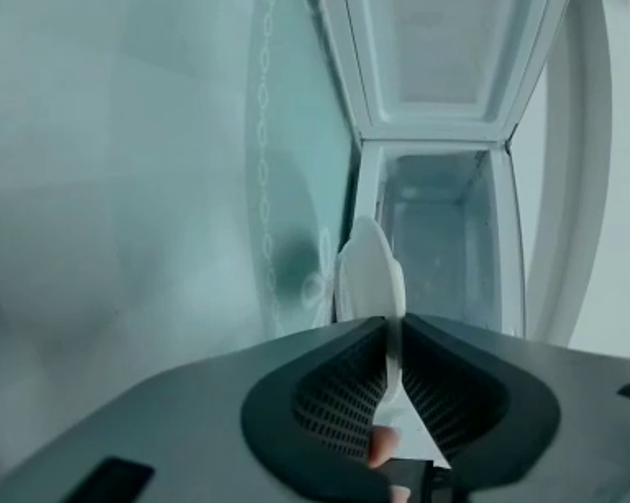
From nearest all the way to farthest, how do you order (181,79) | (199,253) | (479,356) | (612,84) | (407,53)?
(479,356), (181,79), (199,253), (407,53), (612,84)

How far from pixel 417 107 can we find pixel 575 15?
95.1 cm

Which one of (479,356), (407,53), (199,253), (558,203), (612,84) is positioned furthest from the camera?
(558,203)

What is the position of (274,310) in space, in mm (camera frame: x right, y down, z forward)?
(-33, 48, 213)

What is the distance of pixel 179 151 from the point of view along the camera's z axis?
110 millimetres

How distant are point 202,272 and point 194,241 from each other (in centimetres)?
1.8

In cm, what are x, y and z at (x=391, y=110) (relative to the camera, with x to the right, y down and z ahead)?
(9.7, -19.4, 29.2)

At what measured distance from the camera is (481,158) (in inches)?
12.50

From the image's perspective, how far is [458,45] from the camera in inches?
6.77

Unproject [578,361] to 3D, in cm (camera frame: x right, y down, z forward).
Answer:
(6.8, 3.6, 4.3)

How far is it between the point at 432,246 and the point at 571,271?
0.651 metres

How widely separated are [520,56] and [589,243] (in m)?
0.792

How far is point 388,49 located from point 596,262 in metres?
0.912

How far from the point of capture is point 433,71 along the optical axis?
21.5cm

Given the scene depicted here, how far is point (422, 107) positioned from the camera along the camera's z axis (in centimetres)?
27.1

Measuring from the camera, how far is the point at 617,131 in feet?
1.038

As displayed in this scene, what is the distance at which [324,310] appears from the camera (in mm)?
324

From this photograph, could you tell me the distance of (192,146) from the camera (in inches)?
4.58

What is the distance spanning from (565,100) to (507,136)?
0.662 m

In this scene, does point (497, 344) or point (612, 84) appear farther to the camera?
point (612, 84)

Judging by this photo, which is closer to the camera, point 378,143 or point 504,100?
point 504,100

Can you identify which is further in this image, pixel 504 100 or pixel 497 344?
pixel 504 100

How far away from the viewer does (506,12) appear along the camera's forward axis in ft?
0.378
